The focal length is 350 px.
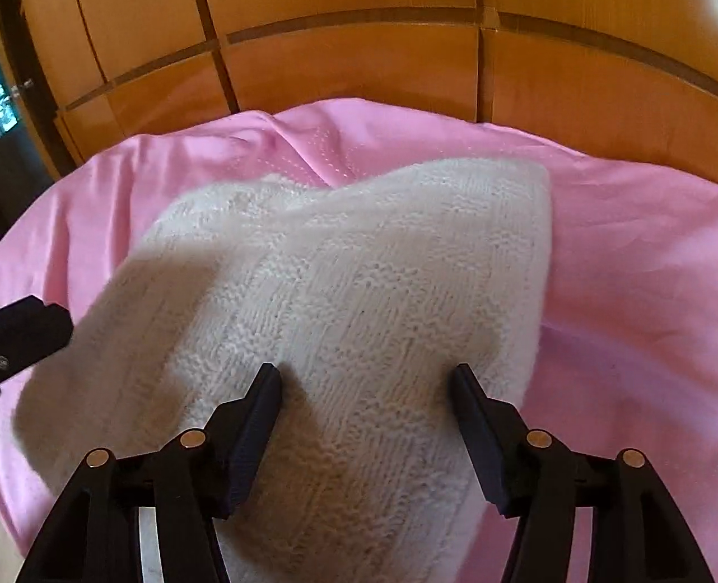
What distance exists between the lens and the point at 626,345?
0.514ft

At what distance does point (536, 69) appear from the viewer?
27.6 cm

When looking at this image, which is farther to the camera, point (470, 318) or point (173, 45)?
point (173, 45)

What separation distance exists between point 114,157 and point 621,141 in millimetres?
762

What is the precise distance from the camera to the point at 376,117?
36.4cm

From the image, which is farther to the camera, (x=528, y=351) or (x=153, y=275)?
(x=153, y=275)

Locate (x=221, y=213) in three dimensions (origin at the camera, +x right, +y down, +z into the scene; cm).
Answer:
(-8.2, -4.6, 19.3)

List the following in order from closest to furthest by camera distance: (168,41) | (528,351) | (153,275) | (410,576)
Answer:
(410,576) → (528,351) → (153,275) → (168,41)

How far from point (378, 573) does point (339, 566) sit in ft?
0.04

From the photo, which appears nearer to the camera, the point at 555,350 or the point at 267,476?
the point at 267,476

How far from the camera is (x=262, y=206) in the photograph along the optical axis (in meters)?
0.19

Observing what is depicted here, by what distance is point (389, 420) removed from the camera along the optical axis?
10.5 centimetres

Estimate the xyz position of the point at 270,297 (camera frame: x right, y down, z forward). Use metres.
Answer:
(-0.036, 0.002, 0.140)

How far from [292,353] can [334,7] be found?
15.64 inches

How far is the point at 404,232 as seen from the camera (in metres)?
0.15

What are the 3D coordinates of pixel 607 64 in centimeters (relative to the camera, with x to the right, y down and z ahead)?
(25.4, -23.2, 22.8)

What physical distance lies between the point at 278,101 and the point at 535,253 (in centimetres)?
44.0

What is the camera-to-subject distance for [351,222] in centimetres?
16.1

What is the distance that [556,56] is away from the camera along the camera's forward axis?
25.4 cm

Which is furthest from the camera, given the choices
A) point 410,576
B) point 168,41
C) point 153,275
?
point 168,41

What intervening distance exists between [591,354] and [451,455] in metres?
0.12

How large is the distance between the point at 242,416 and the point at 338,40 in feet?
1.39

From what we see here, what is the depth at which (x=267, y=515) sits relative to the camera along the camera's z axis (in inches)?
3.52
